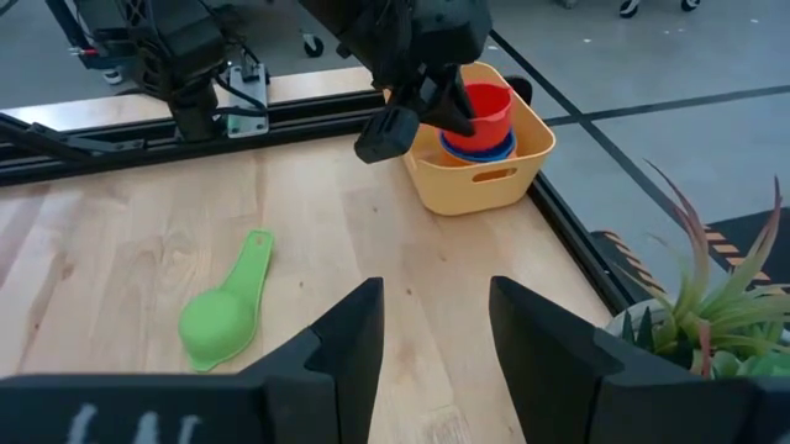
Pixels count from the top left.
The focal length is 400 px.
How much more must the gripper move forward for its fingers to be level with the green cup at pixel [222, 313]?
6.9 inches.
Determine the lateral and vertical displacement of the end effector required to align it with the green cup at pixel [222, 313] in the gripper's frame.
Left 5.9 inches; down 4.8 inches.
